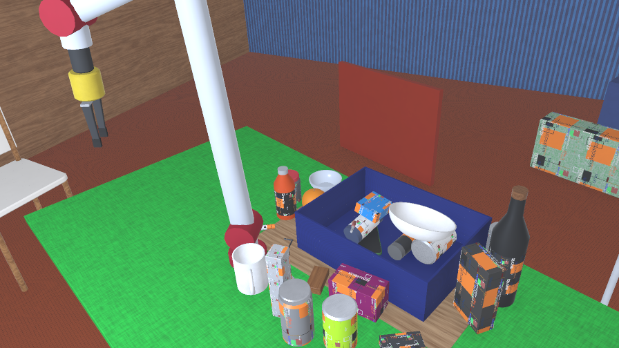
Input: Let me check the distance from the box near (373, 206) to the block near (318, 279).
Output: 25 cm.
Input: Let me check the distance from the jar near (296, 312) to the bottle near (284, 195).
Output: 46 cm.
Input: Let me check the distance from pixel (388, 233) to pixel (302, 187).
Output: 36 cm.
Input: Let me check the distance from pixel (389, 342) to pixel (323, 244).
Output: 31 cm.
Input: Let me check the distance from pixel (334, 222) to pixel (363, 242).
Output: 13 cm.
